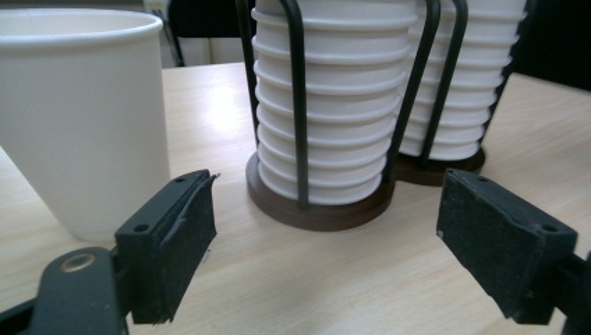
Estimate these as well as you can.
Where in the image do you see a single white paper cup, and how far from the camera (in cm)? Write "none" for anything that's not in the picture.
(x=84, y=119), 13 cm
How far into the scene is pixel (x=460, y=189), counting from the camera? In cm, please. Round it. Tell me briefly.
Around 9 cm.
